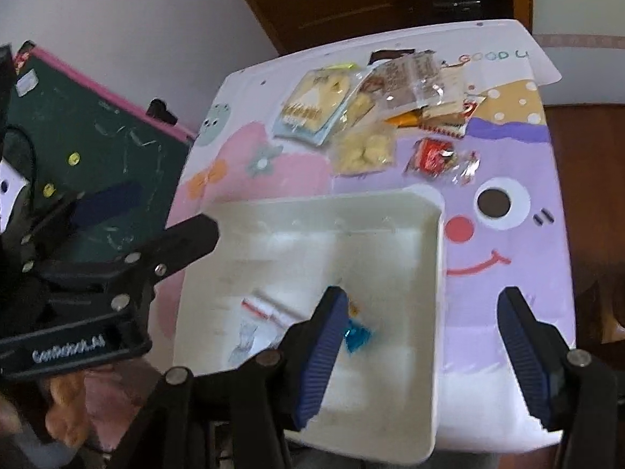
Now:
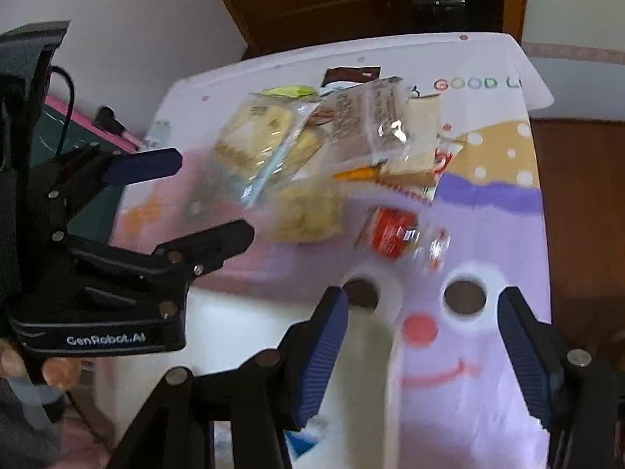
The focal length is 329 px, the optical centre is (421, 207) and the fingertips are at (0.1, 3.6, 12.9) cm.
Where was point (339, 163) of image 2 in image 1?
[391, 109]
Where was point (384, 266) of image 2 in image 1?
[428, 182]
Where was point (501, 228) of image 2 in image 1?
[519, 152]
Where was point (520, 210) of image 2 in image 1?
[533, 141]
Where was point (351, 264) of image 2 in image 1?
[403, 184]
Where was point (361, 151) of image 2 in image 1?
[408, 99]
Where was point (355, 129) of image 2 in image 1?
[403, 84]
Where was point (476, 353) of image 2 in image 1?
[506, 245]
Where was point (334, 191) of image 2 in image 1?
[387, 133]
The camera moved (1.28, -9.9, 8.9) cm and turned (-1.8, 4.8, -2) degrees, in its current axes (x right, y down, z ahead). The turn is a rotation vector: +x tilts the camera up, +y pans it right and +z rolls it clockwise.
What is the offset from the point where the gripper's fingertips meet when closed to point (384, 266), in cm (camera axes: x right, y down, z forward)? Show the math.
Same point in image 1: (428, 182)
Lens distortion: small
Without the rotation = (428, 182) rotated by (1.8, -4.8, 2) degrees = (401, 171)
Disparity in y = 171 - 266 = -95 px
Pixels from centre = 171 - 207 = -36 px
Depth = (focal length * move down - pixels from centre * move ahead) / disparity = (329 * (-9.9) - (-36) * 8.9) / (-95) = (-3257.1 - (-320.4)) / (-95) = -2936.7 / (-95) = 30.9 cm
Right of the camera = (x - centre x) * depth / focal length = (384 - 421) * 30.9 / 329 = -3.5 cm
Down from the camera = (y - centre y) * depth / focal length = (266 - 207) * 30.9 / 329 = 5.5 cm
From the fingertips = (right, down, depth) - fingertips = (-3.5, 5.5, 30.9) - (0.1, 3.6, 12.9) = (-3.6, 1.9, 18.0) cm
Between the fingers? no
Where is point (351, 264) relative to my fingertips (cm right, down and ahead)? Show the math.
Same point in image 1: (403, 184)
Lens distortion: small
Without the rotation = (403, 184) rotated by (1.8, -4.8, 2) degrees = (376, 172)
Disparity in y = 172 - 264 = -92 px
Pixels from centre = 172 - 207 = -35 px
Depth = (focal length * move down - pixels from centre * move ahead) / disparity = (329 * (-9.9) - (-35) * 8.9) / (-92) = (-3257.1 - (-311.5)) / (-92) = -2945.6 / (-92) = 32.0 cm
Right of the camera ~ -7.0 cm
Down from the camera ~ 5.6 cm
From the fingertips = (right, down, depth) - fingertips = (-7.0, 5.6, 32.0) - (0.1, 3.6, 12.9) = (-7.1, 2.0, 19.1) cm
Between the fingers? no
